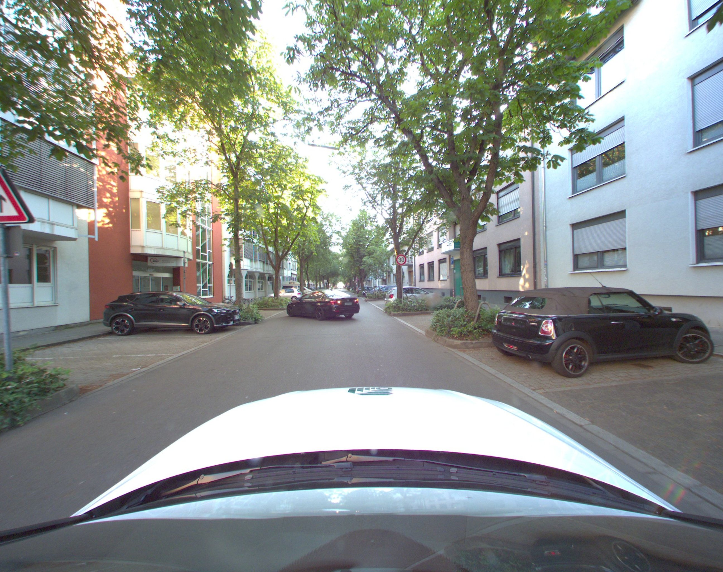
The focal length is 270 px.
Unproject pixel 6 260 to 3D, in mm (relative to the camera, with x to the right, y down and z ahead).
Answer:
(-4807, -313, 3610)

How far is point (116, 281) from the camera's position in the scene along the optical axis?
13.1 m

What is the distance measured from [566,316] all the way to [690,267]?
6009 mm

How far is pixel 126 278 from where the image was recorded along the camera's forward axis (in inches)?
539

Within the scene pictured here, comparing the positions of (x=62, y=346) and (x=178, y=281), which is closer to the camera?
(x=62, y=346)

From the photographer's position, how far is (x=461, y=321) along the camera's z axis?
7.04 m

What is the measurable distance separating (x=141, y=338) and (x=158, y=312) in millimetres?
960

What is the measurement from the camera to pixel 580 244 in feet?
34.7

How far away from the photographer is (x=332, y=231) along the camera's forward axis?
3179cm

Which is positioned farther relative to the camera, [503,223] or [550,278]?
[503,223]

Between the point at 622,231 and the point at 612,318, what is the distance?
6674 mm

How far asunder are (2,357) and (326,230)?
107 feet

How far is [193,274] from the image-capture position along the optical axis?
19893mm

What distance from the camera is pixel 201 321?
32.0ft

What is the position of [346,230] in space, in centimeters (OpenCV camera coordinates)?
(-251, -651, 3317)

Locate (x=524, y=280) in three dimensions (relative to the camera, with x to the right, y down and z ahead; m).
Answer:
(7.98, -0.18, 13.69)

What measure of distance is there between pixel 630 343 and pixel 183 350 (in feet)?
32.2

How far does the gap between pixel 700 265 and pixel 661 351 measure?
4406 millimetres

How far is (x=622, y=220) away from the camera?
8.98 meters

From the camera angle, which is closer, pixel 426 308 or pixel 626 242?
pixel 626 242

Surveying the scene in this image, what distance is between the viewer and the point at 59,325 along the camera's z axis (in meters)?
10.1

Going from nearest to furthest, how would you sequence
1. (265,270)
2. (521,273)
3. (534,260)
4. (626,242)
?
(626,242) < (534,260) < (521,273) < (265,270)

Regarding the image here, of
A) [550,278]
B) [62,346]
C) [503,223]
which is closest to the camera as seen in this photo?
[62,346]
